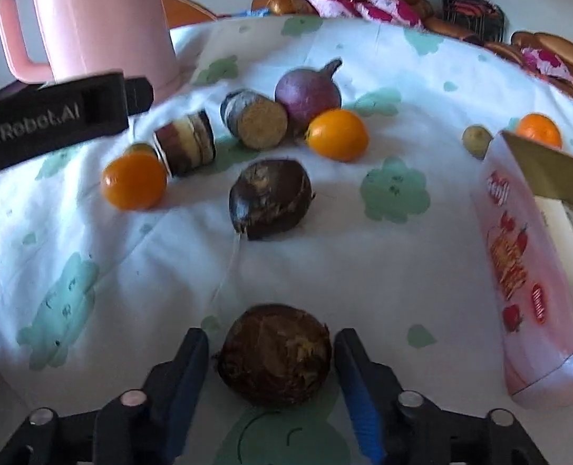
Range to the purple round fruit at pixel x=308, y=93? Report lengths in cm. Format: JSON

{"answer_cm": 20.6}

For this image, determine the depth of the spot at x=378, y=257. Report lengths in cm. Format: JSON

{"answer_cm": 15.4}

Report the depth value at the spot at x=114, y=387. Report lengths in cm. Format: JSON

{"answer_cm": 10.7}

